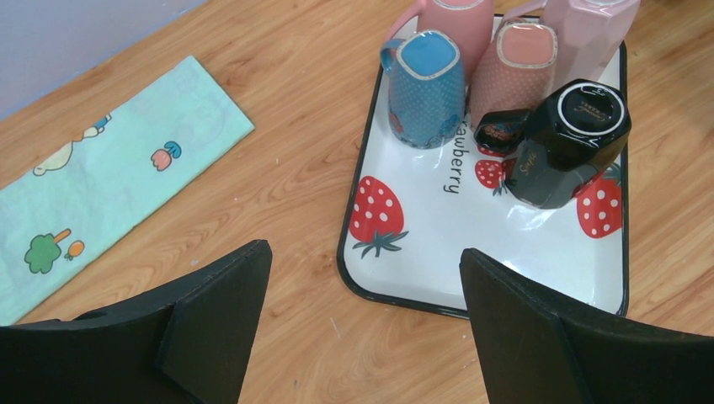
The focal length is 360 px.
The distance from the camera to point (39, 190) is 44.3 cm.
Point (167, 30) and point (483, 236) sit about 51.7 cm from each other.
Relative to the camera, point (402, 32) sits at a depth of 44.7 cm.
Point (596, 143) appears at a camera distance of 26.8 cm.
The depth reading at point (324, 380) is 34.4 cm.
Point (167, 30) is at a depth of 51.8 cm.
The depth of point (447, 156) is 39.7 cm.
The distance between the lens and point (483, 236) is 36.4 cm.
